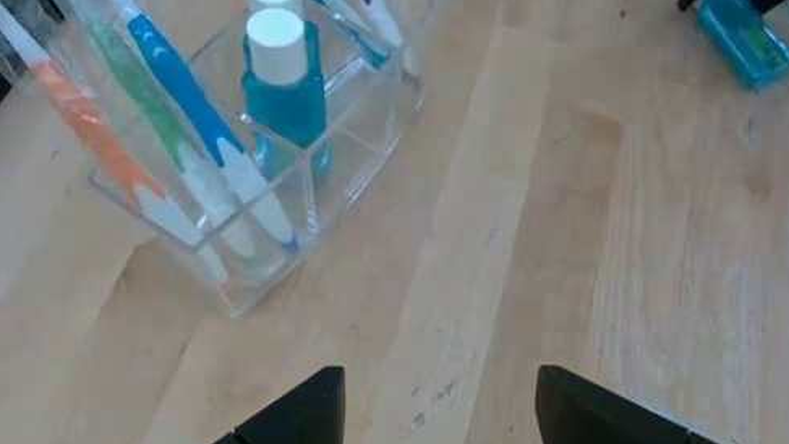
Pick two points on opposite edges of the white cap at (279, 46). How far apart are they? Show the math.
Actual size ~ 2.2 cm
Edges: (250, 50), (305, 43)
Size in pixels = sqrt((305 - 250)**2 + (50 - 43)**2) = 55 px
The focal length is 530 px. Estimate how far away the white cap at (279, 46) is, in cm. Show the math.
Distance = focal length * actual size / size in pixels = 530 * 2.2 / 55 = 21.2 cm
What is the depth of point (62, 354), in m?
0.248
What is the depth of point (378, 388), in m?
0.253
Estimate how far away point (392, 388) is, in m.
0.254
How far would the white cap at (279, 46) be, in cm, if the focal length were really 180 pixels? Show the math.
Distance = focal length * actual size / size in pixels = 180 * 2.2 / 55 = 7.2 cm
